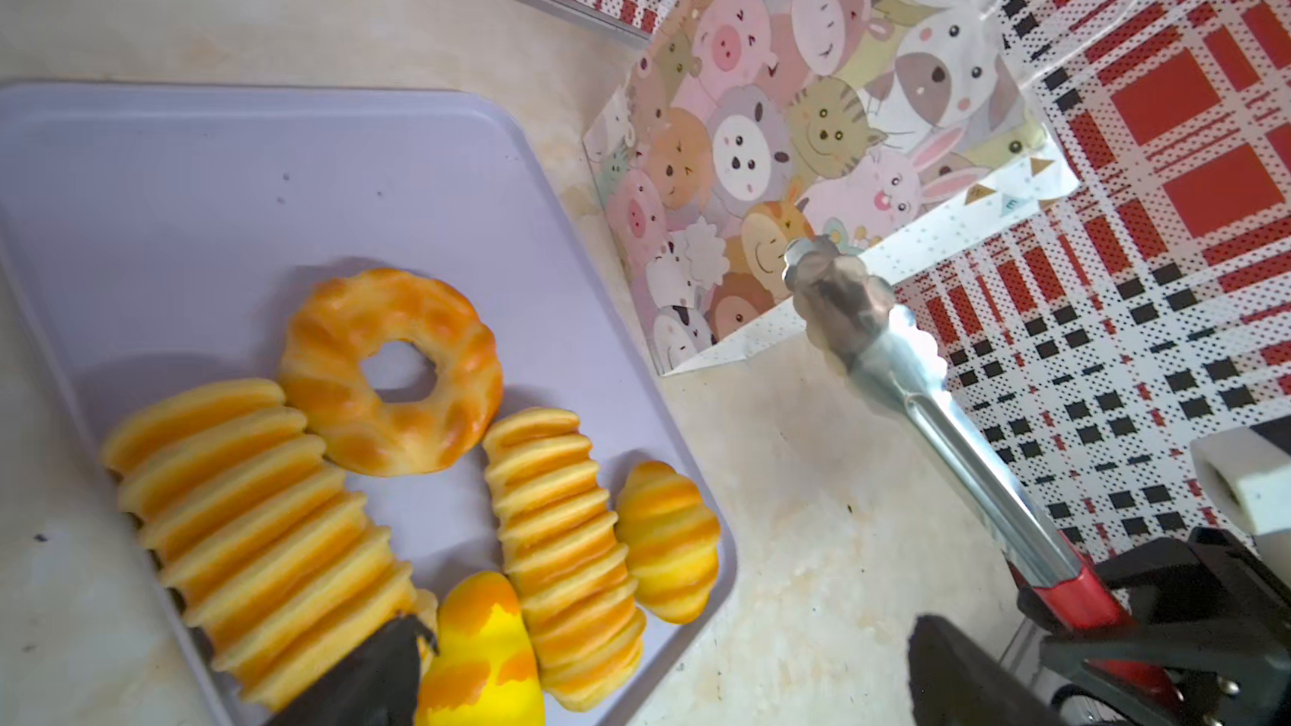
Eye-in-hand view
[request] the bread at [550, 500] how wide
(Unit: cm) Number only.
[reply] 5.7
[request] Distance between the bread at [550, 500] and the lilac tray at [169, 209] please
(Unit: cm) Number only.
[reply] 22.4
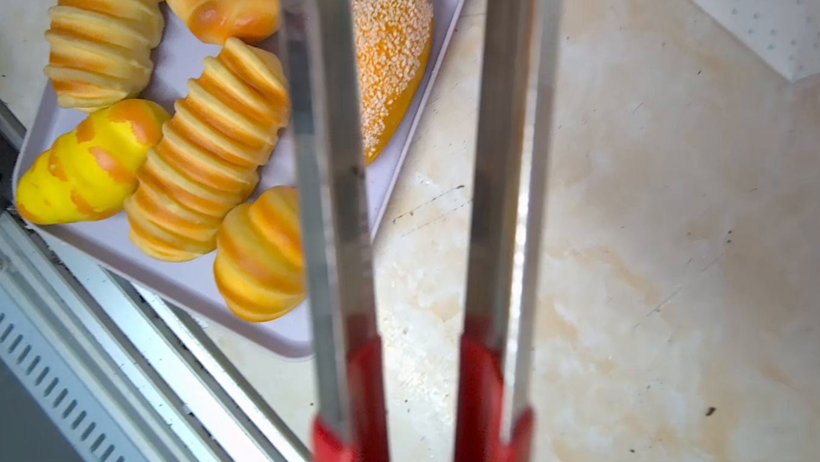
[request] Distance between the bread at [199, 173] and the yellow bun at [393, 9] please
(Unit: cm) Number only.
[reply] 15.0
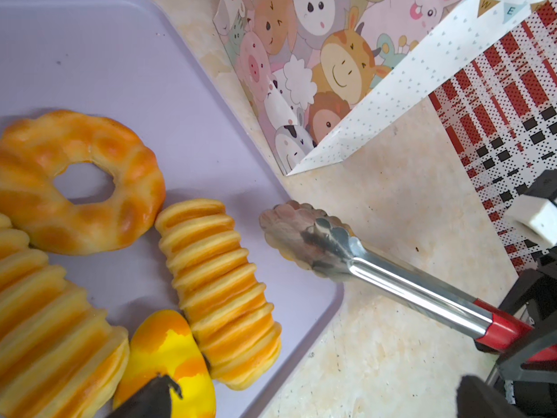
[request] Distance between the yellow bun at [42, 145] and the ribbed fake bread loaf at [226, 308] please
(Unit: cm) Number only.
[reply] 16.3
